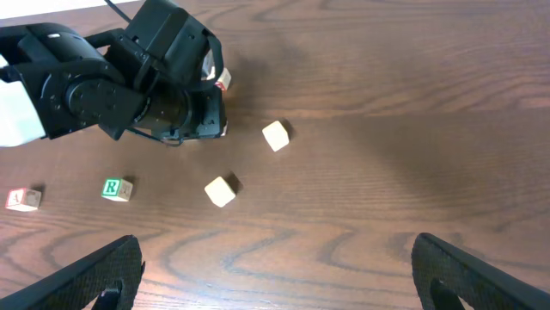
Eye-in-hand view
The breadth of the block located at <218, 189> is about 1.3 in.
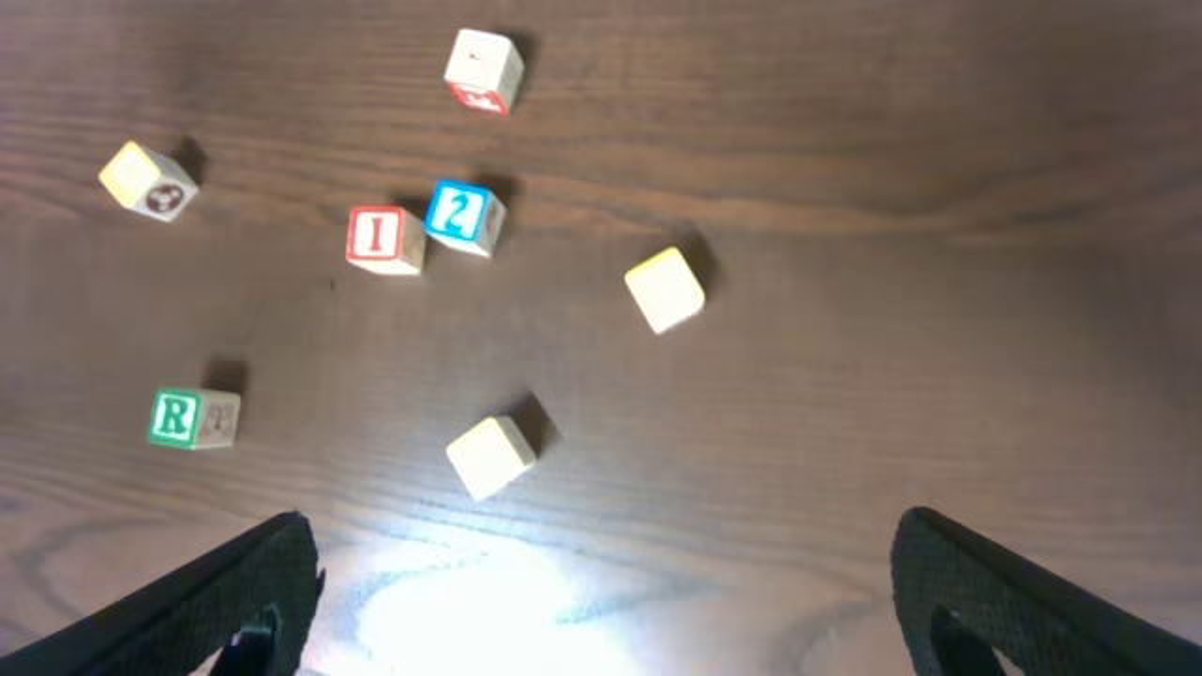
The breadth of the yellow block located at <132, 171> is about 1.2 in.
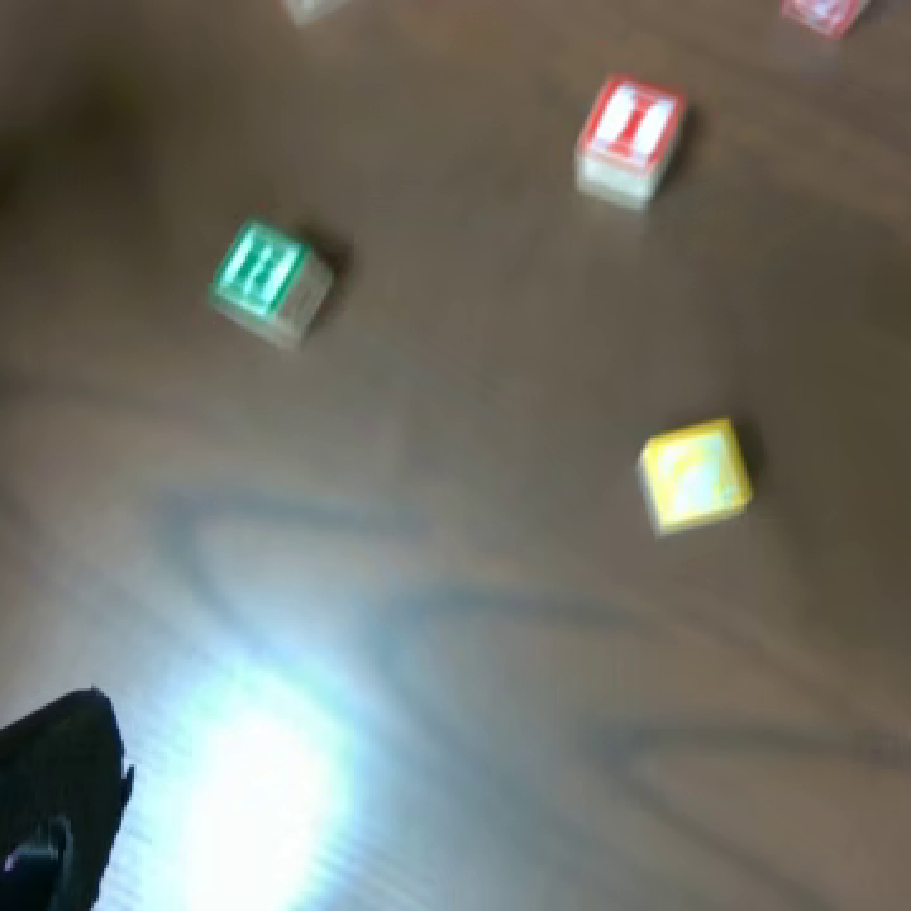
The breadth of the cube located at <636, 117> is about 1.3 in.
